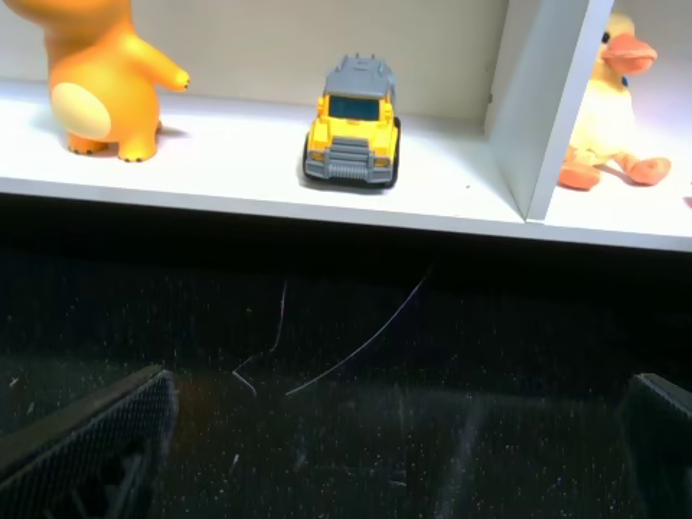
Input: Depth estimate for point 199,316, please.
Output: about 34.6 centimeters
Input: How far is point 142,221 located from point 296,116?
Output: about 17.6 centimeters
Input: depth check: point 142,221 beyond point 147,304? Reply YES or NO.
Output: YES
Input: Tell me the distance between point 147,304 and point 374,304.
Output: about 16.9 centimeters
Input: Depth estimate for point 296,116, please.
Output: about 42.9 centimeters
